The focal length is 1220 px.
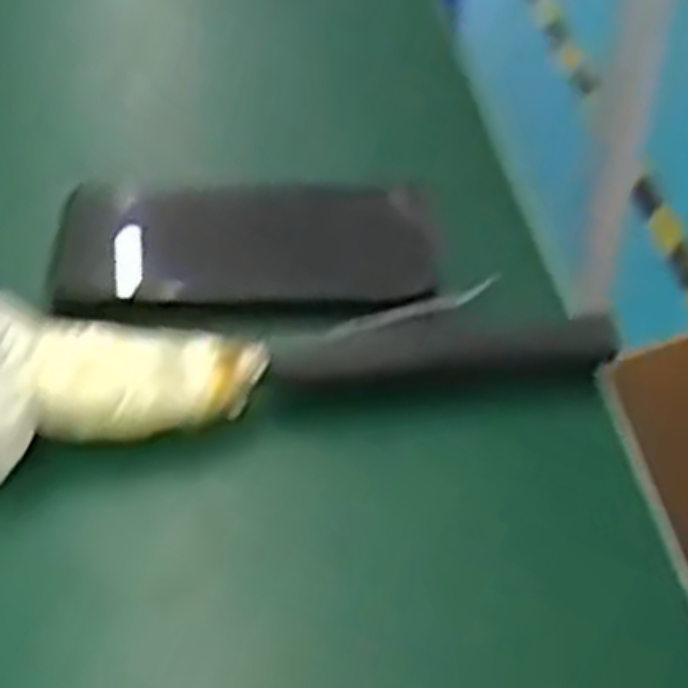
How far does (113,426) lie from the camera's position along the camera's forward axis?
1.417 ft

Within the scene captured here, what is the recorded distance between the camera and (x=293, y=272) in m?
0.512

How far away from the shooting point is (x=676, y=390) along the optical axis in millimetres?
964

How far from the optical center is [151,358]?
1.445 feet

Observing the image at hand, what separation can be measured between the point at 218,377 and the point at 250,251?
0.281ft

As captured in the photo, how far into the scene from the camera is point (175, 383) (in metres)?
0.440

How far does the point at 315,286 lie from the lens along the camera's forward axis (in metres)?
0.507

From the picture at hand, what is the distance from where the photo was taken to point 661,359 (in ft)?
3.118

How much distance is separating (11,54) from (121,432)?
0.431 m

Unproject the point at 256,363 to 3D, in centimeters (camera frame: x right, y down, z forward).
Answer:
(-3.3, 0.7, 45.7)

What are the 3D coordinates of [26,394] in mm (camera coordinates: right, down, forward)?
(-109, 17, 414)

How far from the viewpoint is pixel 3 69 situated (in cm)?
78.1

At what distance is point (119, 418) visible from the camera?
431 mm

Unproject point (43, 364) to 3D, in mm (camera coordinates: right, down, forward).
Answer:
(-107, 7, 434)
